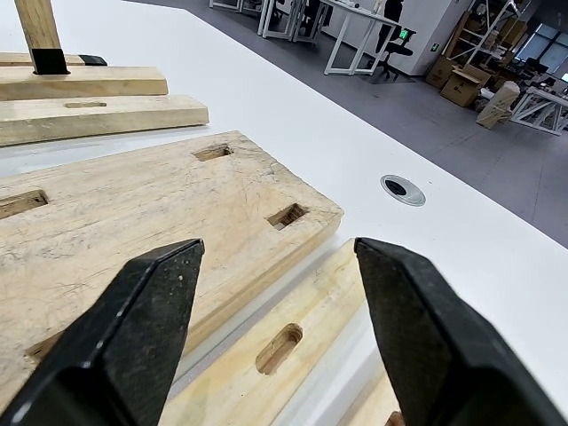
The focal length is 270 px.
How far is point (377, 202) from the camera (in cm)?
30.0
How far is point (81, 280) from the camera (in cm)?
12.5
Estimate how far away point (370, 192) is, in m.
0.31
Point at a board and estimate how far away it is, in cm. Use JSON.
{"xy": [245, 388], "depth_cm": 11.9}
